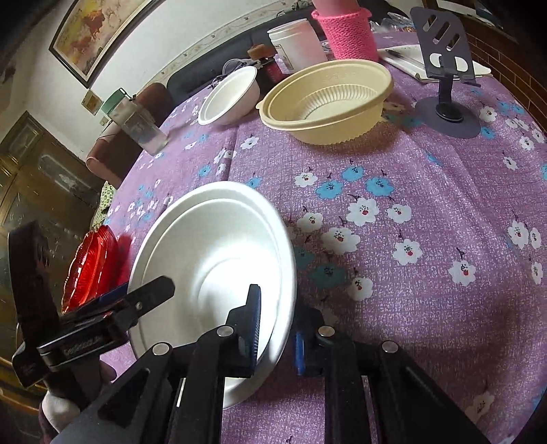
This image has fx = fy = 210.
Operator: What's the difference between how far the surface at [121, 232] is and how far the surface at [233, 388] is from the camera? Use cm. Leave out the unit.
Robot: 26.3
Operator: what depth is the surface at [376, 185] at
Use cm. Leave out the unit.
Robot: 15.0
Operator: is the camera less than 40 cm away from the surface at [210, 260]
Reply YES or NO.
Robot: YES.
Operator: How much distance lies between the surface at [233, 388] and the surface at [438, 255], point to point? Use cm. Leave out the unit.
Robot: 14.4
Operator: Looking at this photo, would you say the surface at [174, 157] is nearer to the camera than the surface at [228, 207]? Reply YES or NO.
Robot: NO.
Operator: Could you estimate how far the surface at [438, 255] is from the camera? Use cm. Leave out the unit.
Robot: 10.6
Operator: Measure how far the surface at [228, 207] and the surface at [210, 260] are from each other. Use cm. Leave out the unit.
Robot: 5.4
